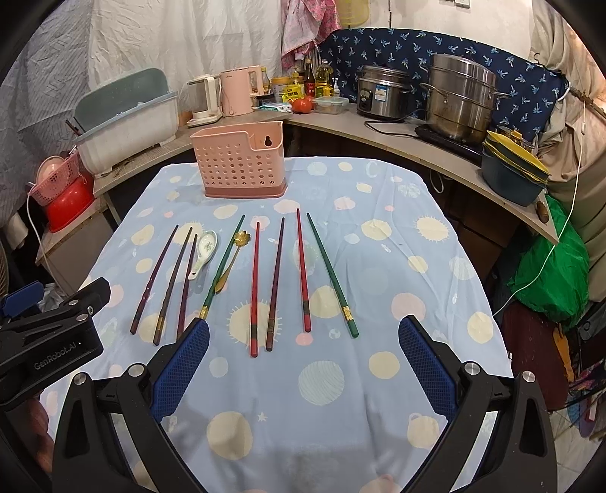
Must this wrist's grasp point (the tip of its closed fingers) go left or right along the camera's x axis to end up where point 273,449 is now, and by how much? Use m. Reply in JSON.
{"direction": "left", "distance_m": 0.031}

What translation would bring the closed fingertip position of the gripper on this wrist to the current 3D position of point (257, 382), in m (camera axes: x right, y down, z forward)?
(-0.051, 0.098, 0.090)

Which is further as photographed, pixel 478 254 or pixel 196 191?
pixel 478 254

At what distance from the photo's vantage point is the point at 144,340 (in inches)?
9.62

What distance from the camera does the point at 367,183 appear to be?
497 millimetres

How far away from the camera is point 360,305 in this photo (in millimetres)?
288

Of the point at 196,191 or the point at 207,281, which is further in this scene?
the point at 196,191

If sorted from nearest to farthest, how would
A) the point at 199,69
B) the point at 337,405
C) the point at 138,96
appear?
the point at 337,405 → the point at 138,96 → the point at 199,69

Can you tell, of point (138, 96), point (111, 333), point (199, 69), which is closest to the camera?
point (111, 333)

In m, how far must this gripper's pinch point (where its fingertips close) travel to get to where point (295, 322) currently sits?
0.15

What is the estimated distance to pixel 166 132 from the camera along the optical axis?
0.65 meters

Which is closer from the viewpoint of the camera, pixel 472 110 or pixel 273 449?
pixel 273 449

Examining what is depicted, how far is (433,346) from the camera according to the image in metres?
0.08

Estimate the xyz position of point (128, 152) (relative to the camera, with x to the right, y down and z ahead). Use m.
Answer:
(-0.603, -0.350, 0.576)

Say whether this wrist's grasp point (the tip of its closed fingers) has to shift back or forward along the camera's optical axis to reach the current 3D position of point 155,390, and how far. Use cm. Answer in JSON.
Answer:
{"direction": "back", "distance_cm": 7.3}

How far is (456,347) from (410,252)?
0.539 feet

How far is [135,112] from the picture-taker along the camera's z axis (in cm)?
50.2

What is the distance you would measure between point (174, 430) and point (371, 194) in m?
0.51

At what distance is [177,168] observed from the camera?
1.932 feet

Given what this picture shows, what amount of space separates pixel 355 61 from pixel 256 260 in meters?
1.39

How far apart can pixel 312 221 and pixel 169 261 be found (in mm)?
258

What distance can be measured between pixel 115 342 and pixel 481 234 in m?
1.01

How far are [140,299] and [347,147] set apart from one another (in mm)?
891

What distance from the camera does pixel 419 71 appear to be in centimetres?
81.8

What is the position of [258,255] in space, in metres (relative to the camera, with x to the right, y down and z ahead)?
(-0.071, 0.001, 0.354)

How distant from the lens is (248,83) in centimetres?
81.7

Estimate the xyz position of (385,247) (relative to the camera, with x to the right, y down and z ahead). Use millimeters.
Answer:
(126, -13, 352)
